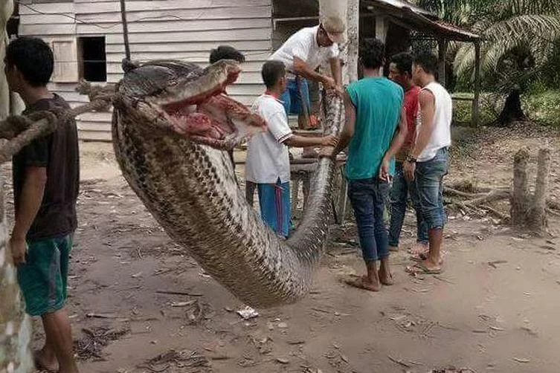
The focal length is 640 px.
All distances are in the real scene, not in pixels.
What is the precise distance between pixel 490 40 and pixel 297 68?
13.6 meters

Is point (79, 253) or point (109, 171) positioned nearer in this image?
point (79, 253)

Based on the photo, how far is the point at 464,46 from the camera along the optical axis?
2181 centimetres

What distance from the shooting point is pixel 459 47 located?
23.5 metres

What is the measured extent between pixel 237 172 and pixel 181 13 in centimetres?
436

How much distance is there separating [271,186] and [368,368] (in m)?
1.60

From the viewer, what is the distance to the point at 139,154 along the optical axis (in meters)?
2.02

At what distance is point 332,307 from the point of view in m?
4.96

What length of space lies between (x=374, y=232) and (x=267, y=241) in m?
2.52

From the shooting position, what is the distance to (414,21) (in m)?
13.4

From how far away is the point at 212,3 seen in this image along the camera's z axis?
12781 mm

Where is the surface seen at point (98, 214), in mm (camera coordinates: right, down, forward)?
(-2272, 349, 7984)

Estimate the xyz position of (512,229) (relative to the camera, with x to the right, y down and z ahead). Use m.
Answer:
(2.59, 0.48, 7.09)

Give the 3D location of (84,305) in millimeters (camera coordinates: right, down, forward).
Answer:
(-1526, 926, 4977)

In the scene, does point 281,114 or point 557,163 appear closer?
point 281,114

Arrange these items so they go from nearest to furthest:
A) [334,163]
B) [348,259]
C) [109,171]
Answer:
[334,163] < [348,259] < [109,171]

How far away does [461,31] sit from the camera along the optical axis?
14445 mm

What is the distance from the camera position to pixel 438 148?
5570 millimetres

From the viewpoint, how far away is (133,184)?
2.18m

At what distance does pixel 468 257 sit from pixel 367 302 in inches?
64.7

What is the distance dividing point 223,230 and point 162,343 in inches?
83.7

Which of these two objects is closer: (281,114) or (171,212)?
(171,212)

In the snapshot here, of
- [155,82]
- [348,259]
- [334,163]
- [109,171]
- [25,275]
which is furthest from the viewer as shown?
[109,171]
